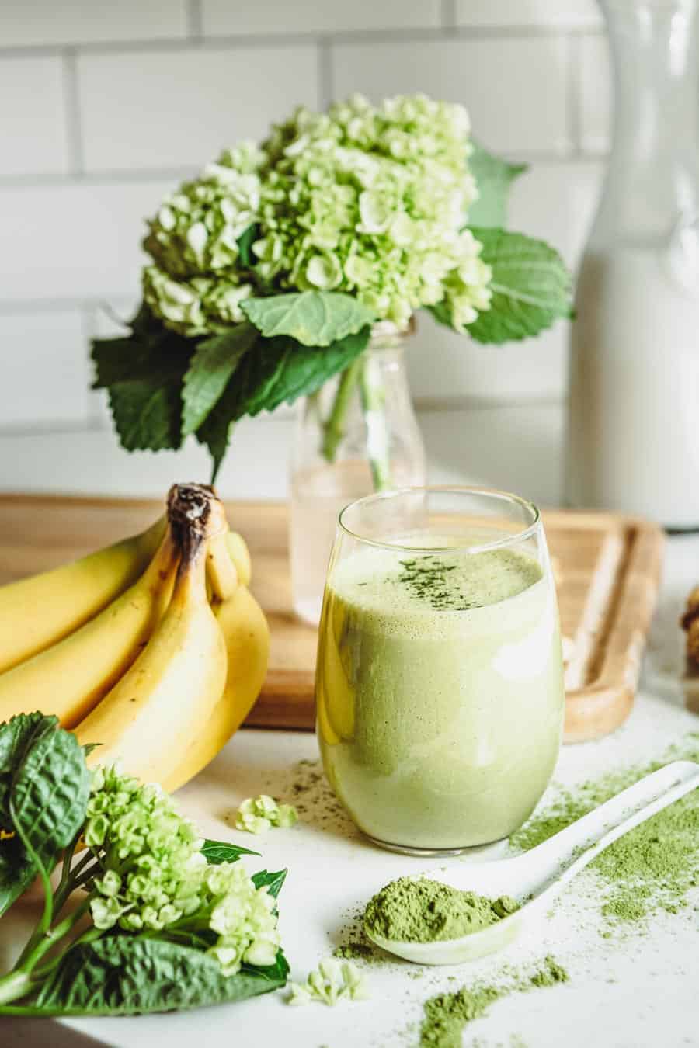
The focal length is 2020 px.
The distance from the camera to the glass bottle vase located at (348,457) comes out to 91.8 centimeters.
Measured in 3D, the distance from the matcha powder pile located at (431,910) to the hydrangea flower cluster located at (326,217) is 29.0 centimeters.
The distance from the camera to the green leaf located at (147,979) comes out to 63.5 centimeters.
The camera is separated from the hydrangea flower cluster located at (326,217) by 81.0 centimeters.
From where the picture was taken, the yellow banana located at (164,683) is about 72.7 centimeters away.
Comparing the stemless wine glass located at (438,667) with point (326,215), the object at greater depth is point (326,215).
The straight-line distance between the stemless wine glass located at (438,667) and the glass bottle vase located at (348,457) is 24.1 centimeters.
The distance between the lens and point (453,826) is 71.9 centimeters.
